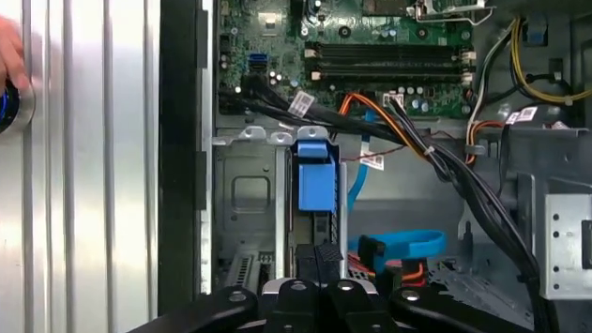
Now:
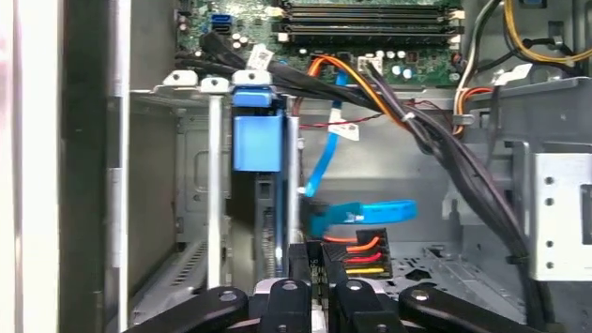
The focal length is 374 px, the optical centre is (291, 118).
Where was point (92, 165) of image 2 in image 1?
[185, 209]
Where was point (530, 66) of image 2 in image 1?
[535, 109]
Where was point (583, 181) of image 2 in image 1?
[583, 217]
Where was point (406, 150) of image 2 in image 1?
[423, 174]
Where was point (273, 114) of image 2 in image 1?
[327, 162]
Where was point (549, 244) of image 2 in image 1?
[555, 269]
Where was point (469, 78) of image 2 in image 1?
[479, 111]
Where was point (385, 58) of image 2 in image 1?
[405, 94]
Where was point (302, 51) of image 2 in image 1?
[332, 87]
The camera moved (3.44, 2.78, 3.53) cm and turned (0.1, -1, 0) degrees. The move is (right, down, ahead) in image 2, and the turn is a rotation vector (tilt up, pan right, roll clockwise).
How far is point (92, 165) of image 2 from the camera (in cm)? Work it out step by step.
In image 1: (185, 209)
Lens distortion: small
Corrected for the turn = (185, 209) rotated by (-0.1, 1, 0) degrees = (192, 209)
Shift in x = 192 - 92 = 100 px
Pixels from centre = 192 - 291 = -99 px
Depth = (focal length · move right - pixels from centre · move ahead) / shift = (374 · 3.44 - (-99) · 3.53) / 100 = (1286.56 - (-349.47)) / 100 = 1636.03 / 100 = 16.4 cm
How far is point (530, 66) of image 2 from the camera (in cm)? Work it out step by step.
In image 1: (535, 109)
Lens distortion: small
Corrected for the turn = (535, 109) rotated by (-0.1, 1, 0) degrees = (544, 110)
Shift in y = 110 - 66 = 44 px
Pixels from centre = 110 - 118 = -8 px
Depth = (focal length · move down - pixels from centre · move ahead) / shift = (374 · 2.78 - (-8) · 3.53) / 44 = (1039.72 - (-28.24)) / 44 = 1067.96 / 44 = 24.3 cm
